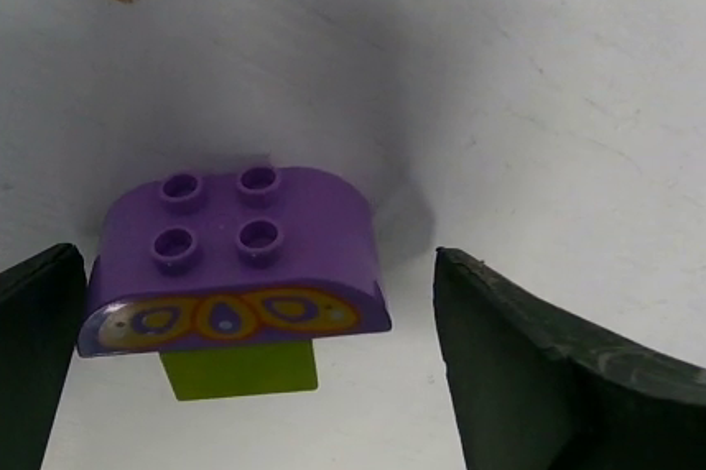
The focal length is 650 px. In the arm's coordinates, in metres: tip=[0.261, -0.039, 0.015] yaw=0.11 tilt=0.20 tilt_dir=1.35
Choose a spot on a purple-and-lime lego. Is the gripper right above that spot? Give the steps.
Purple-and-lime lego: at (260, 255)
Spot straight below the gripper: (255, 261)
Error right in the image: about 0.002 m
Error up in the image: about 0.025 m
Image right, in the arm's axes = (cos(yaw), sin(yaw)) = (cos(0.11), sin(0.11)) = (0.994, 0.110)
Image up, in the arm's axes = (-sin(yaw), cos(yaw)) = (-0.110, 0.994)
Move = error right * image right + error up * image up = 0.002 * (0.994, 0.110) + 0.025 * (-0.110, 0.994) = (-0.001, 0.025) m
Target = tip + move = (0.261, -0.039) + (-0.001, 0.025) = (0.260, -0.014) m
Distance to move = sqrt((-0.001)^2 + 0.025^2) = 0.025 m
Lined up (within 0.02 m)? 0.025 >= 0.02, so no
